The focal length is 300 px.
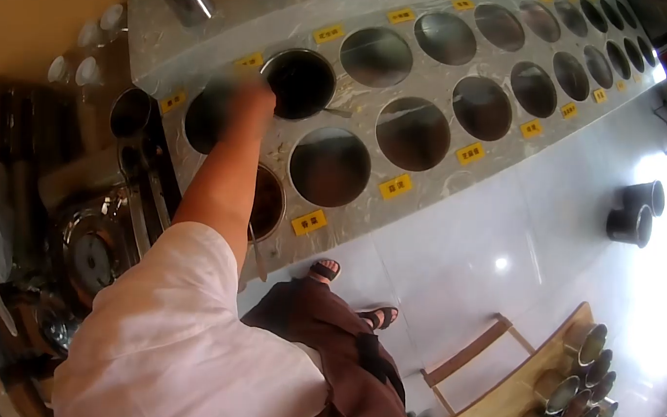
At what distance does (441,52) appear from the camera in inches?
29.51

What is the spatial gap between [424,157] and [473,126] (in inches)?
8.67

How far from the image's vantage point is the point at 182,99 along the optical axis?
0.525 metres

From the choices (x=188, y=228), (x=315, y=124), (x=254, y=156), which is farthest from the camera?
(x=315, y=124)

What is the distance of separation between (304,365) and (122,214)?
41.0 cm

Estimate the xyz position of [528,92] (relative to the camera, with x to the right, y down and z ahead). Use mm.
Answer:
(585, -336, 715)

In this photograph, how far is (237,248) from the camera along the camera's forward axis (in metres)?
0.304

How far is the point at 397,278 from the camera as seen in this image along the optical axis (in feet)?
4.200

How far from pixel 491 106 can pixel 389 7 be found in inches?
16.69

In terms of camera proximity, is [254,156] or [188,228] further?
[254,156]

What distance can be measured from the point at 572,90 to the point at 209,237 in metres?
1.106

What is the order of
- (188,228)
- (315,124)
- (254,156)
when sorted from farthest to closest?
(315,124) > (254,156) > (188,228)

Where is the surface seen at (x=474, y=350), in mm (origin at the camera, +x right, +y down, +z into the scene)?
(670, 699, 1234)

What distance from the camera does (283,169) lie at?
53.5cm

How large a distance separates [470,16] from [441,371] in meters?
1.431

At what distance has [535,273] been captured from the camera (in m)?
1.445

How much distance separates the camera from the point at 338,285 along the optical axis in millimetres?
1233

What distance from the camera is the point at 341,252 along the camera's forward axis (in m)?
1.238

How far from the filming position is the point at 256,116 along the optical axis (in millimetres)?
414

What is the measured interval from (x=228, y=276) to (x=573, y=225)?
187.1cm

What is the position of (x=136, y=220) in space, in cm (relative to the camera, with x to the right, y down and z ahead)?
(-33.1, 2.6, 42.9)

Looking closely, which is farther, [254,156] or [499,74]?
[499,74]
